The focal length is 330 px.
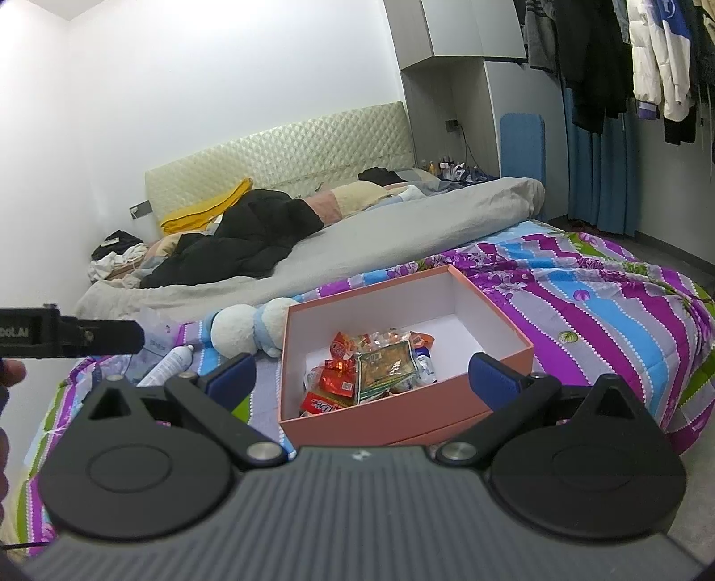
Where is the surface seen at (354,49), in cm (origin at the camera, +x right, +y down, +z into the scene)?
(-6.5, -157.7, 191.5)

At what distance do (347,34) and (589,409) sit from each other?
2489mm

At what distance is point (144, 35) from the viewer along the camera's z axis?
4.804 feet

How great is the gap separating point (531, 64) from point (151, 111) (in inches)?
90.86

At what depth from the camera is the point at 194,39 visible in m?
1.601

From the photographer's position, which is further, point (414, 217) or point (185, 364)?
point (414, 217)

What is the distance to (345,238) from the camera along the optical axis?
3.565 ft

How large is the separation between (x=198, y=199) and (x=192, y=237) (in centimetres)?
93.9

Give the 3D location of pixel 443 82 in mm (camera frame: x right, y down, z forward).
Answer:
(584, -1420, 2076)

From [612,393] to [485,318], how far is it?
494 millimetres

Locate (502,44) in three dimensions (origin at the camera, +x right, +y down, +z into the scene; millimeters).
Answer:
(899, -1505, 1619)

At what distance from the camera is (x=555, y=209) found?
225.1 centimetres

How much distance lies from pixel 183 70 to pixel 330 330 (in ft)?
6.959

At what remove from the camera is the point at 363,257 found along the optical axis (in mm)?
910

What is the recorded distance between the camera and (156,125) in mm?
1746

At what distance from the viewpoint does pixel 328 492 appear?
4.6 cm

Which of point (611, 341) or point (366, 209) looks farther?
point (366, 209)

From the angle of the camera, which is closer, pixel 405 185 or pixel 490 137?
pixel 405 185

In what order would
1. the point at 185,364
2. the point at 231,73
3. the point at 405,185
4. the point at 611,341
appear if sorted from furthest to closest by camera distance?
the point at 231,73 → the point at 405,185 → the point at 185,364 → the point at 611,341

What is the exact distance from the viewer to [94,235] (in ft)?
5.548

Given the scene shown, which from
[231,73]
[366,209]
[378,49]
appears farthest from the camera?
[378,49]

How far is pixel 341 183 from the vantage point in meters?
2.123

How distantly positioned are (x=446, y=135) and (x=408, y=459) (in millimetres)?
2512
